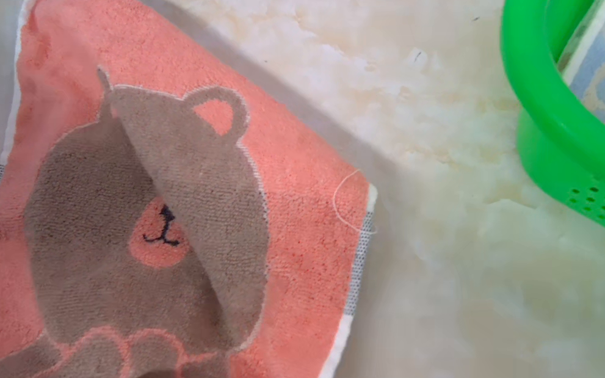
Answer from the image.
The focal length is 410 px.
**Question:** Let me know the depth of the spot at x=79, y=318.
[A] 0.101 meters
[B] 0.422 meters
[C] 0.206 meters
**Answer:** C

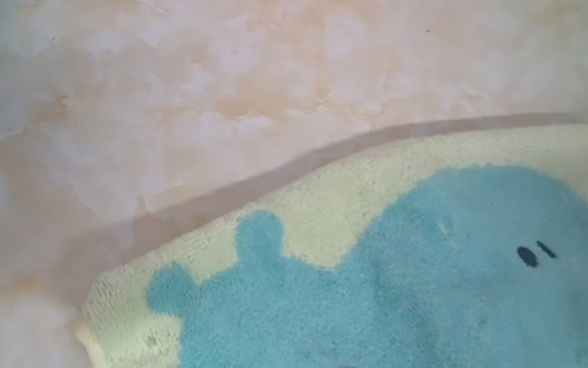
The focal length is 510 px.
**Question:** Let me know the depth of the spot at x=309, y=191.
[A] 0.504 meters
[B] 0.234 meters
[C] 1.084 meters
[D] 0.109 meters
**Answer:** B

